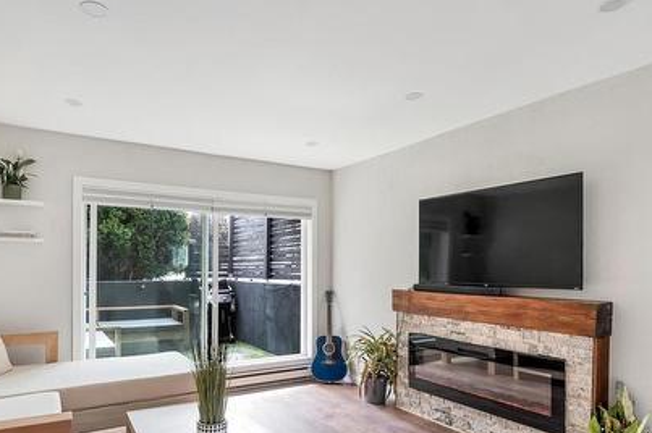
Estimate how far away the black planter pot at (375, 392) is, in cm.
395.5
